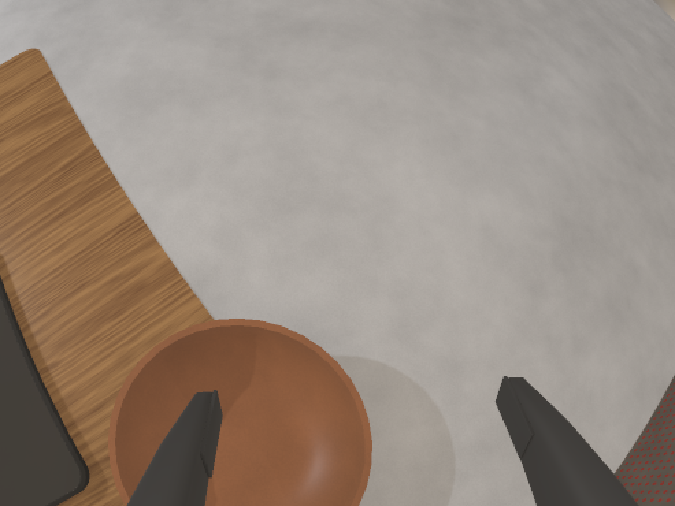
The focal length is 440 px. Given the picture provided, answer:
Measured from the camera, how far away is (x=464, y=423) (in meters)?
0.206

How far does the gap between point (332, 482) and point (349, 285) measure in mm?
99

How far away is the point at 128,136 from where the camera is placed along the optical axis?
238 mm

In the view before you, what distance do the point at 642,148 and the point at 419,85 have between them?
0.231 meters

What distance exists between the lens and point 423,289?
0.764 ft

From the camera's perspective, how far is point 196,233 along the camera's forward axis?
0.222m

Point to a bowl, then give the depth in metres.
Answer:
[266,442], 0.182 metres

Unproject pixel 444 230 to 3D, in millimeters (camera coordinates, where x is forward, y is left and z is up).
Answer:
(251, -63, 13)

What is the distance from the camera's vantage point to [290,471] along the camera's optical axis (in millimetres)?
179

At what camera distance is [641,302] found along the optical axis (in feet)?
0.853

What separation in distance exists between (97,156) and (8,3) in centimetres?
23.9

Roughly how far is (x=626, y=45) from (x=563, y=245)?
0.362 meters

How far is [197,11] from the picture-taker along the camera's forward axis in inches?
11.62

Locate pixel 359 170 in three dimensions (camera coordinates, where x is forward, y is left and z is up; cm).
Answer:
(25.7, -1.3, 4.9)

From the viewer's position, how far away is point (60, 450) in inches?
6.15
